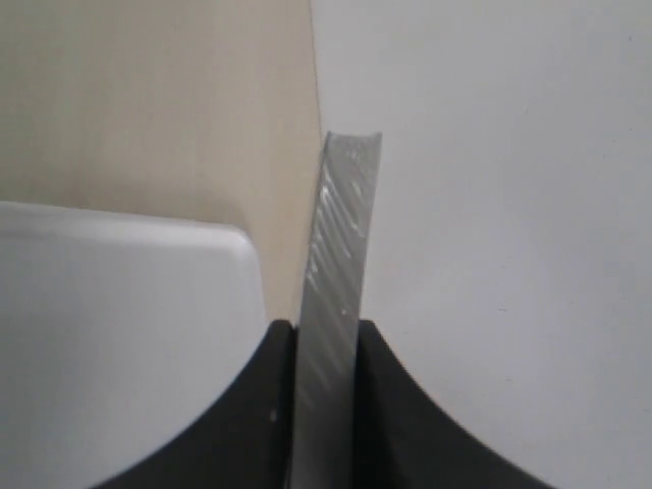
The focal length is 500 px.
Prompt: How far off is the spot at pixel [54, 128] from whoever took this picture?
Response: 329 millimeters

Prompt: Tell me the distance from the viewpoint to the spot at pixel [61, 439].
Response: 280 millimeters

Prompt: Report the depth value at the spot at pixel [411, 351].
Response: 497 millimeters

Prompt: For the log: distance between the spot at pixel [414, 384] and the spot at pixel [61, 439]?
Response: 266 millimeters

